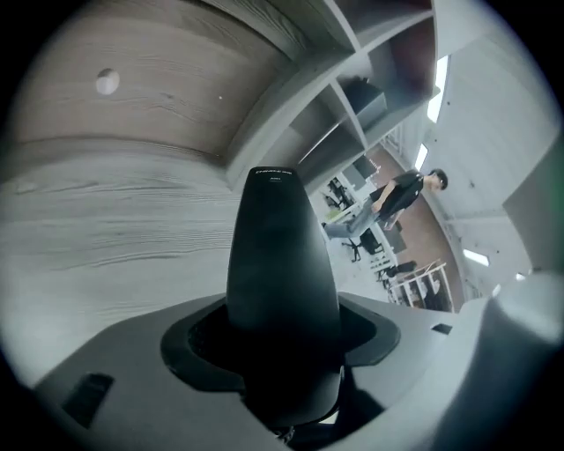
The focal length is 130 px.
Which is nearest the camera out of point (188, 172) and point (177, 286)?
Point (177, 286)
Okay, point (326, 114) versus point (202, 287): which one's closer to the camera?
Point (202, 287)
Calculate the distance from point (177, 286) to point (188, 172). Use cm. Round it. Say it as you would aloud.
Twenty-one centimetres
